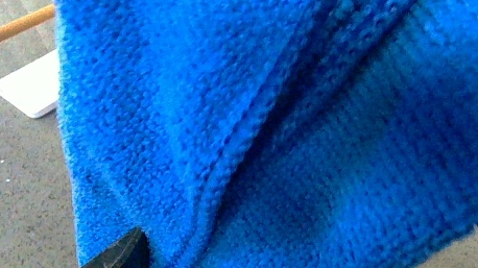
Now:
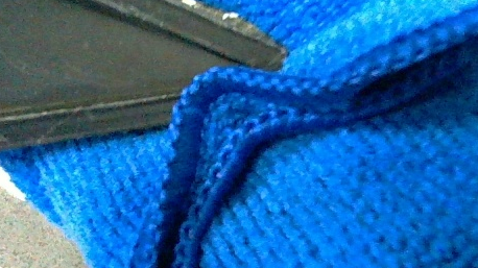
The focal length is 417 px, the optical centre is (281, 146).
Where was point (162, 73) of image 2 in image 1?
out of view
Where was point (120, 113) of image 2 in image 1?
out of view
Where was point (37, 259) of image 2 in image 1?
[47, 172]
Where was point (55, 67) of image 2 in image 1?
out of view
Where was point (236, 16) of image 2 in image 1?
out of view
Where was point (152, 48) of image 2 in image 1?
out of view
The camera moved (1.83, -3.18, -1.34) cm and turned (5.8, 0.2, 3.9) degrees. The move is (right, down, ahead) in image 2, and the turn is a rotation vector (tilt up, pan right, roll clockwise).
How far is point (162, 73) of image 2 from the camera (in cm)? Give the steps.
Same point in image 1: out of view, so can't triangulate
Depth by eye ≈ 7.1 cm
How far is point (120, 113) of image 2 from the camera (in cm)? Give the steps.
Same point in image 1: out of view, so can't triangulate
Depth by eye ≈ 7.1 cm
